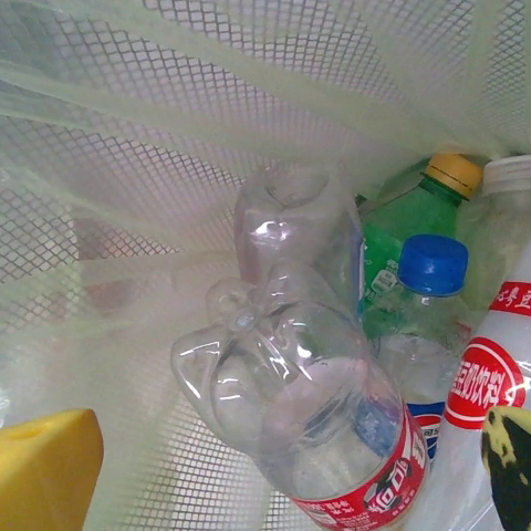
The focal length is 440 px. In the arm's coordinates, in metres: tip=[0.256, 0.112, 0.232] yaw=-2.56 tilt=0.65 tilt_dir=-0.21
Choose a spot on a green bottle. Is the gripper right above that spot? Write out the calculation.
Green bottle: at (425, 210)
Going straight down, the gripper lands at: (367, 374)
Gap right in the image ≈ -0.005 m, after correcting for the viewing angle (in raw pixels, the point is right of the landing spot)
Gap up in the image ≈ 0.064 m
Image right, in the arm's axes = (cos(yaw), sin(yaw)) = (cos(-2.56), sin(-2.56)) = (-0.836, -0.549)
Image up, in the arm's axes = (-sin(yaw), cos(yaw)) = (0.549, -0.836)
Move = gap right × image right + gap up × image up = -0.005 × (-0.836, -0.549) + 0.064 × (0.549, -0.836) = (0.039, -0.051) m
Target = tip + move = (0.256, 0.112) + (0.039, -0.051) = (0.295, 0.061) m
Length of the move = √(0.039² + (-0.051)²) = 0.064 m
Lined up (within 0.02 m)? 0.064 ≥ 0.02, so no
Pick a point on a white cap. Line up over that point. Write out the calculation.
White cap: at (528, 172)
Going straight down, the gripper lands at: (367, 374)
Gap right in the image ≈ 0.047 m
Gap up in the image ≈ 0.077 m
Image right, in the arm's axes = (cos(yaw), sin(yaw)) = (cos(-2.56), sin(-2.56)) = (-0.836, -0.549)
Image up, in the arm's axes = (-sin(yaw), cos(yaw)) = (0.549, -0.836)
Move = gap right × image right + gap up × image up = 0.047 × (-0.836, -0.549) + 0.077 × (0.549, -0.836) = (0.003, -0.090) m
Target = tip + move = (0.256, 0.112) + (0.003, -0.090) = (0.259, 0.022) m
Length of the move = √(0.003² + (-0.090)²) = 0.090 m
Already lined up (within 0.02 m)? 0.090 ≥ 0.02, so no
